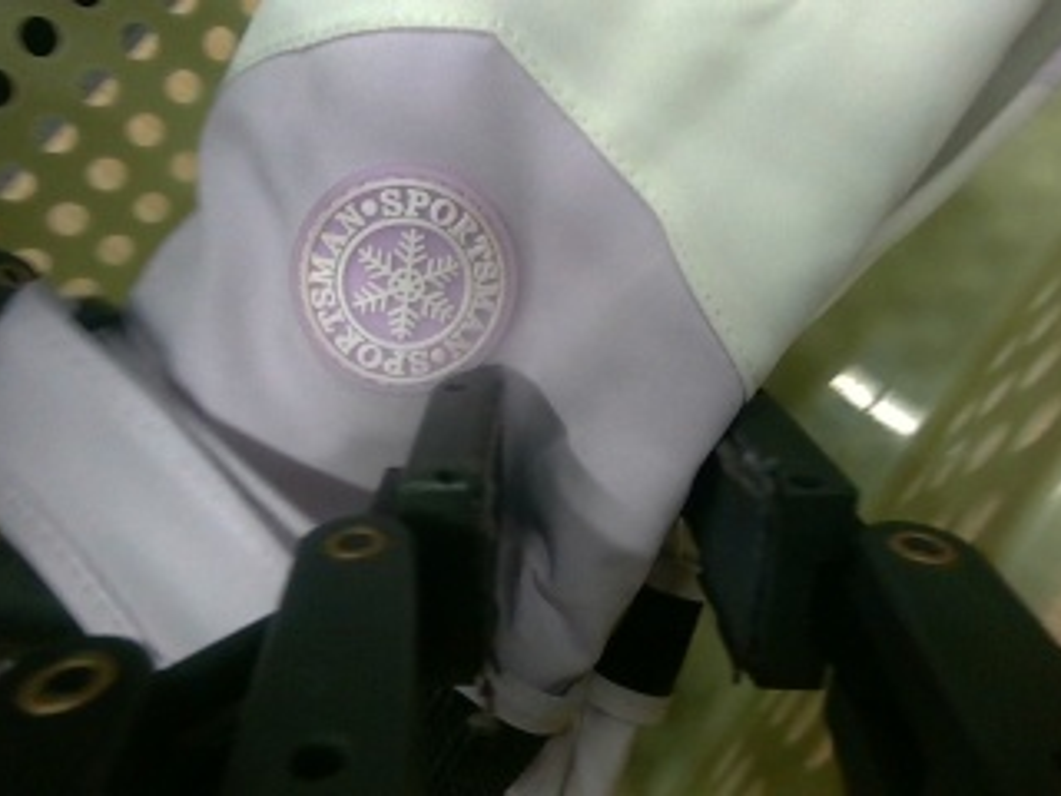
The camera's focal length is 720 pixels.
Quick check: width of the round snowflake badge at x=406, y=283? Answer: 0.028 meters.
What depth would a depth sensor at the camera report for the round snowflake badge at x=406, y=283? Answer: 0.094 meters.
